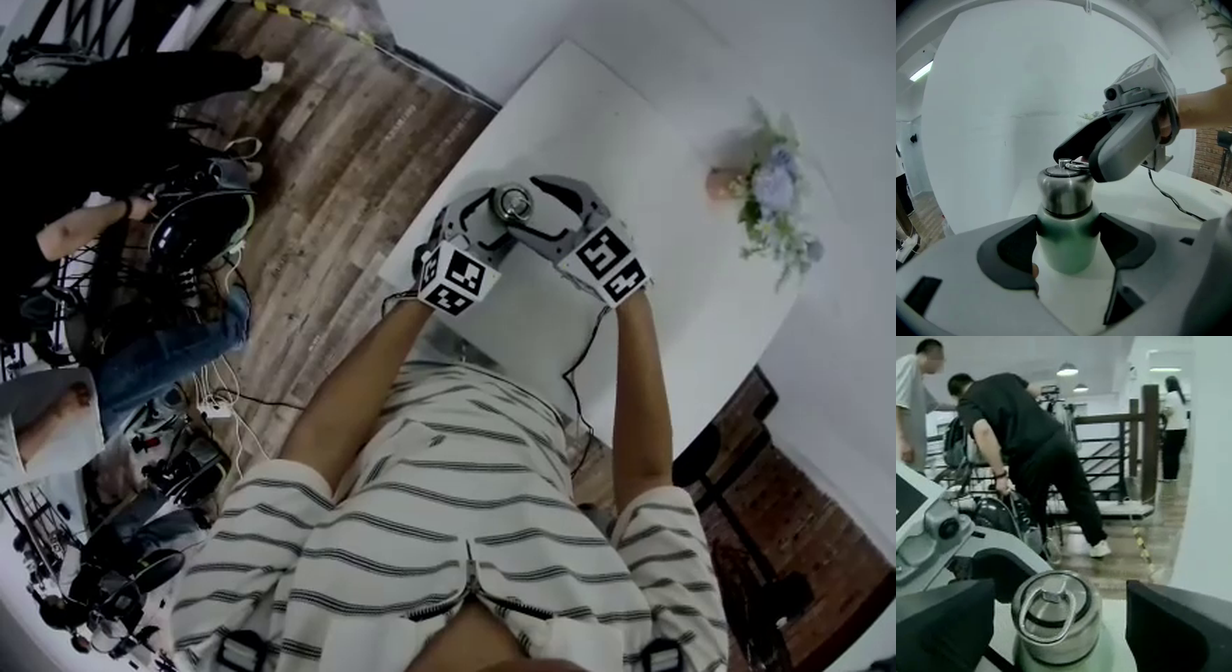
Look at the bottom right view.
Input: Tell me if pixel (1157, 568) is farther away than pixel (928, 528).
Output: Yes
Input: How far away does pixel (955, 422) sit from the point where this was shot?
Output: 52.4 inches
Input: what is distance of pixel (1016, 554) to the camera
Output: 6.7 inches
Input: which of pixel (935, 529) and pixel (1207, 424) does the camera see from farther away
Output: Pixel (1207, 424)
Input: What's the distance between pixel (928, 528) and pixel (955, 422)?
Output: 60.5 inches
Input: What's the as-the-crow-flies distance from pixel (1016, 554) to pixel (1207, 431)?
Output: 26.9 inches
